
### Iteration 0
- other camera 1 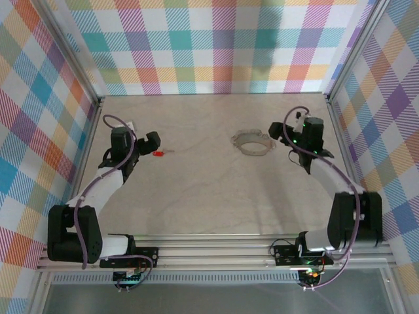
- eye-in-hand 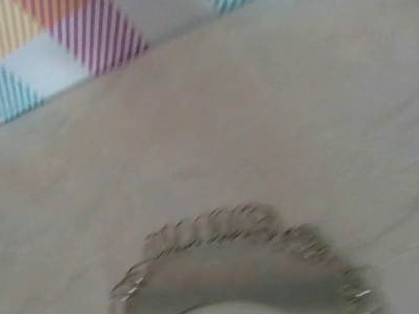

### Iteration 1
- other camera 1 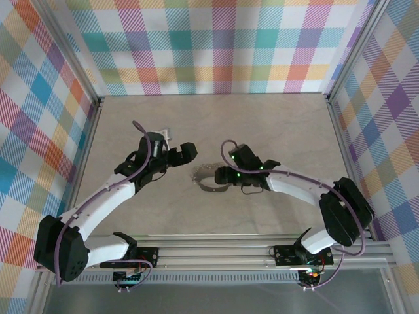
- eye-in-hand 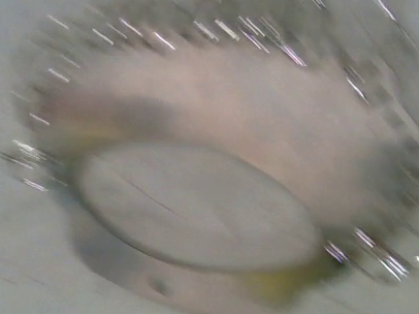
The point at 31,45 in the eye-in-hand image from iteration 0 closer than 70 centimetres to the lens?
yes
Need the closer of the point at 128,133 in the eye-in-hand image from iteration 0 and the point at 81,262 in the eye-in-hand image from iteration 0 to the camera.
The point at 81,262 in the eye-in-hand image from iteration 0, I think.
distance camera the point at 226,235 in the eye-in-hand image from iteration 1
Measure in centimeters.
It's 16.3 centimetres away.
